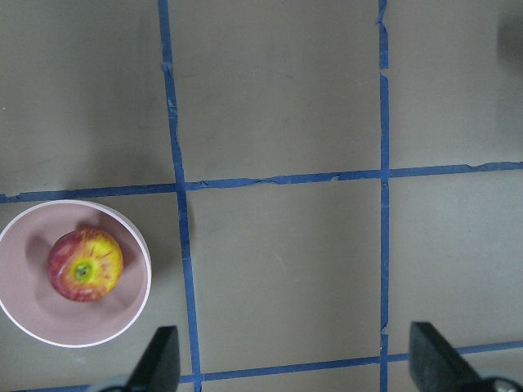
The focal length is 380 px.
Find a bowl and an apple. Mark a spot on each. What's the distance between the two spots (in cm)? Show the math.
Bowl: pixel (60, 322), depth: about 39.5 cm
Apple: pixel (86, 259), depth: about 37.8 cm
Gap in the image plane: about 7.8 cm
Depth gap = 39.5 - 37.8 = 1.7 cm
Straight-line distance = sqrt(gap in the image plane^2 + depth gap^2) = sqrt(7.8^2 + 1.7^2) = 8.0 cm
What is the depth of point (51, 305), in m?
0.41
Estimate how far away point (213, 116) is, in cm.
41.2
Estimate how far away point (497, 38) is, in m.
0.42
